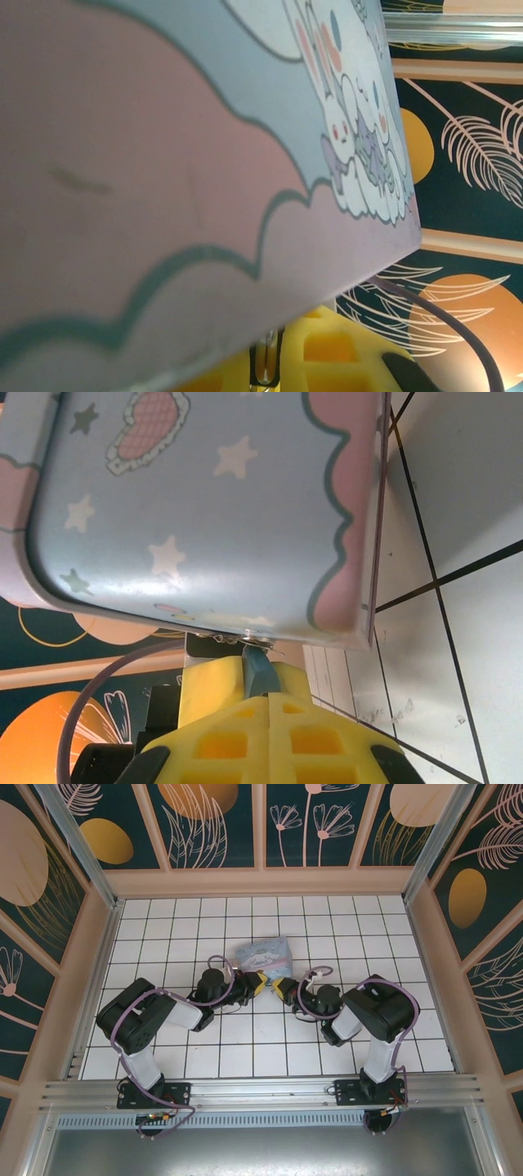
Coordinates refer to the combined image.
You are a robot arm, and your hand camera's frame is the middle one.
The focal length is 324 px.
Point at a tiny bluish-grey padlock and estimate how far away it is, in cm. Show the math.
Position in the image: (260, 668)
Edge pixels: (244, 672), (275, 670)
Size in the image = √((275 - 244)² + (672 - 670)²) = 31 px
Real size ≈ 1.1 cm
Depth = focal length × real size / size in the image = 324 × 1.1 / 31 = 11.5 cm
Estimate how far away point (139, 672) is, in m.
0.728
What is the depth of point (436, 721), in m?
0.185
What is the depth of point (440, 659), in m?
0.173
